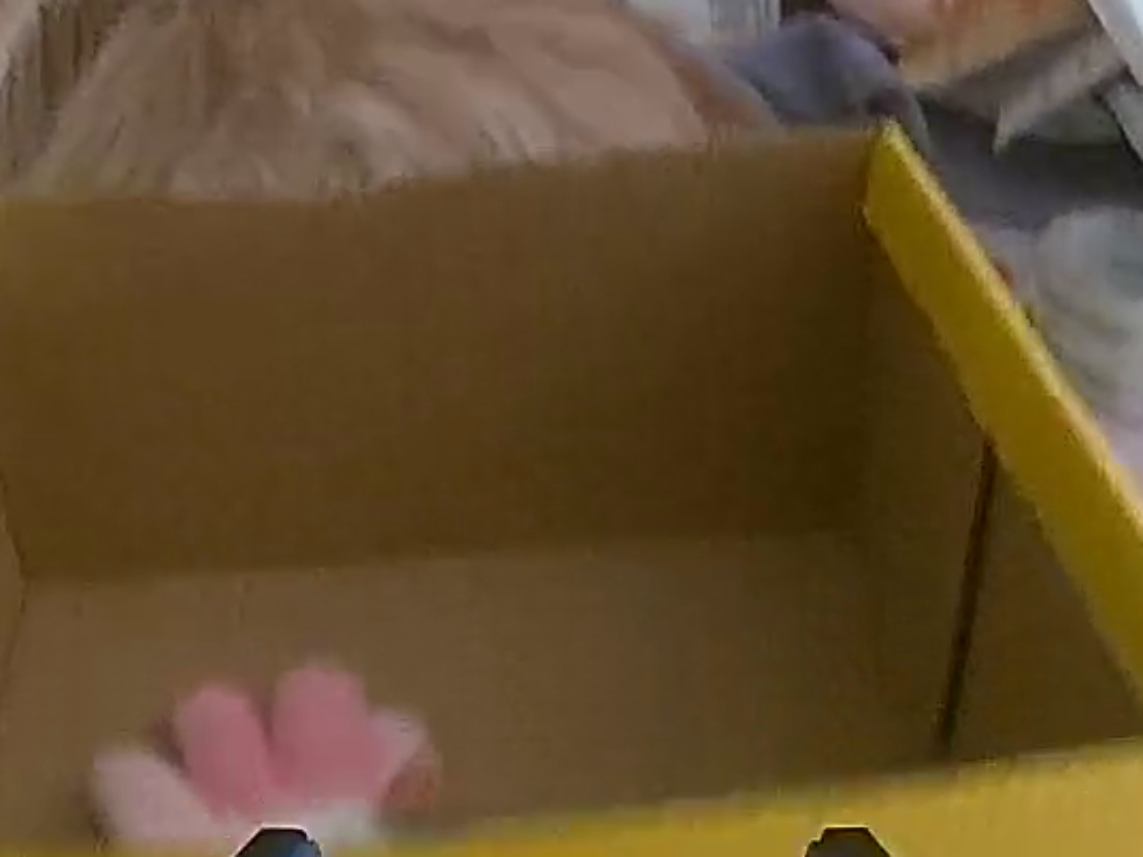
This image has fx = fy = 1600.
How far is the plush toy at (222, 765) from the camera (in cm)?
36.2
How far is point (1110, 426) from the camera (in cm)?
49.3
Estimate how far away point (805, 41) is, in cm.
68.5
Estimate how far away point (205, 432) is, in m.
0.402
